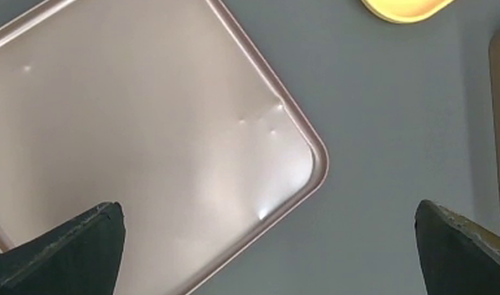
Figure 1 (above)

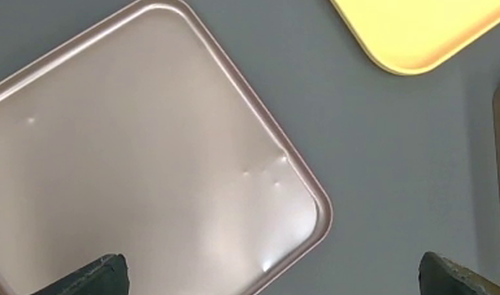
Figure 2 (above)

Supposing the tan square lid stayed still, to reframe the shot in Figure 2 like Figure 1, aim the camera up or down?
down
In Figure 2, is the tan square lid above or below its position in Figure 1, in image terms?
below
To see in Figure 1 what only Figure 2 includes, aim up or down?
up
